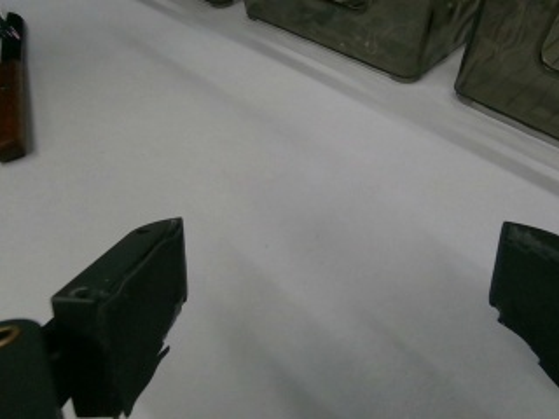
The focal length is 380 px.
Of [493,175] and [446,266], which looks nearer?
[446,266]

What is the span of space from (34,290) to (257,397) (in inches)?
3.85

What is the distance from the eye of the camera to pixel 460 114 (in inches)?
7.47

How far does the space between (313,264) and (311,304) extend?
0.016 meters

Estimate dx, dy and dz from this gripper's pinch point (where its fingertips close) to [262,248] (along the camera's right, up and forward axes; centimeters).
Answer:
(-2.1, -0.9, 3.9)

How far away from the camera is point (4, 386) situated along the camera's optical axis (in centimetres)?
4.9

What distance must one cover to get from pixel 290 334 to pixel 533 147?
0.142m

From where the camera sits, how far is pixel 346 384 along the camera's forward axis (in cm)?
11.5

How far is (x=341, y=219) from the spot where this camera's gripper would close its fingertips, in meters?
0.045

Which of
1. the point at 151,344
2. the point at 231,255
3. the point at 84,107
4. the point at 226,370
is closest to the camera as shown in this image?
the point at 151,344

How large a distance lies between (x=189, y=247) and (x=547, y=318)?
0.123 m

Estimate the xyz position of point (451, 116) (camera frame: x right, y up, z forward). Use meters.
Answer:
(0.088, 0.048, 0.190)

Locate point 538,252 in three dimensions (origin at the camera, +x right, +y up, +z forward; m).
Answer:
(0.052, -0.009, 0.074)

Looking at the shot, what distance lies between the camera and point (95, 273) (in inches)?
2.62

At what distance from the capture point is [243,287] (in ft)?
0.463

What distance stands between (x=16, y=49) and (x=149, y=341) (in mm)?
293

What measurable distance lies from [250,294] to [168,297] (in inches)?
2.45

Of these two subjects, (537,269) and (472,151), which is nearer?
(537,269)

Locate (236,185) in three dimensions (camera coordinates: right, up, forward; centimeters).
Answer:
(-1.9, 1.1, 17.4)

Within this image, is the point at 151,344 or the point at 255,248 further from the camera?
the point at 255,248

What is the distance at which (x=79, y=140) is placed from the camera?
0.209 m

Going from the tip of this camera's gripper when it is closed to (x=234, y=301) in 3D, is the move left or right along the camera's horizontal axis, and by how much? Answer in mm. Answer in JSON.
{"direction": "left", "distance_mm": 31}

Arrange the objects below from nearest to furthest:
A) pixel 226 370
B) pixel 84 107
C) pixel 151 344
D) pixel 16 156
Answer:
pixel 151 344 → pixel 226 370 → pixel 16 156 → pixel 84 107

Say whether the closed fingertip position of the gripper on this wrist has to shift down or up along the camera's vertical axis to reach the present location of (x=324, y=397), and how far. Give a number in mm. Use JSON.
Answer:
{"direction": "down", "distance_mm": 50}

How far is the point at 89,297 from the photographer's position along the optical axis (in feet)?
0.196

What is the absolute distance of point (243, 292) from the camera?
140 millimetres

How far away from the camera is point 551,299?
0.230 ft
